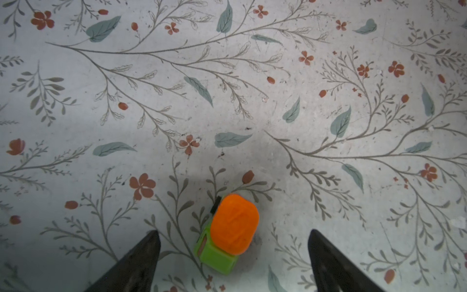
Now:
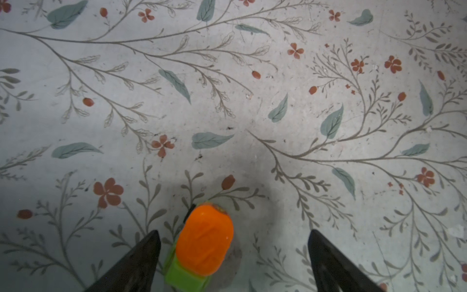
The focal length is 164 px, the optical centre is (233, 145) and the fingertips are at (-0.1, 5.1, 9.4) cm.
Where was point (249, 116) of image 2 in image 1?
[265, 118]
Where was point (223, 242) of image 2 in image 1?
[252, 225]
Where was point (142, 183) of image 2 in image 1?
[171, 177]
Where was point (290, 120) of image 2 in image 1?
[302, 121]
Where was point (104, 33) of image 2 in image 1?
[135, 45]
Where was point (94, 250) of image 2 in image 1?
[131, 237]
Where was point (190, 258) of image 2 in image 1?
[224, 238]
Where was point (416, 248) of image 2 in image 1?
[421, 237]
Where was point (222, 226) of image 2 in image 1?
[249, 212]
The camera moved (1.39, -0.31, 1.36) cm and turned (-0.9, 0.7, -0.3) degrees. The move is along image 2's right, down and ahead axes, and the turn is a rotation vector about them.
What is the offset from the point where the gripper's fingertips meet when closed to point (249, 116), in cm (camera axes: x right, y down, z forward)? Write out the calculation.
Same point in image 1: (265, 118)
Lens distortion: small
Without the rotation = (265, 118) rotated by (0.9, -0.7, 0.3) degrees = (263, 116)
Shift in x = 263 - 249 = 14 px
Pixels from centre = 263 - 233 = 30 px
Depth = (focal length * move right - pixels from centre * move ahead) / shift = (164 * 1.39 - 30 * 1.36) / 14 = (227.96 - 40.8) / 14 = 187.16 / 14 = 13.4 cm
Right of the camera ≈ 1.3 cm
Down from the camera ≈ -2.2 cm
Offset = (right, down, depth) - fingertips = (1.3, -2.2, 13.4) - (-0.1, 5.1, 9.4) = (1.4, -7.3, 4.0) cm
Between the fingers? no
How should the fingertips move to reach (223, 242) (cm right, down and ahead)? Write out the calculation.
Same point in image 1: (252, 225)
Lens distortion: small
Without the rotation = (252, 225) rotated by (0.9, -0.7, 0.3) degrees = (249, 222)
Shift in x = 249 - 223 = 26 px
Pixels from centre = 249 - 233 = 16 px
Depth = (focal length * move right - pixels from centre * move ahead) / shift = (164 * 1.39 - 16 * 1.36) / 26 = (227.96 - 21.76) / 26 = 206.2 / 26 = 7.9 cm
Right of the camera ≈ -0.5 cm
Down from the camera ≈ 4.4 cm
Offset = (right, down, depth) - fingertips = (-0.5, 4.4, 7.9) - (-0.1, 5.1, 9.4) = (-0.4, -0.7, -1.5) cm
Between the fingers? maybe
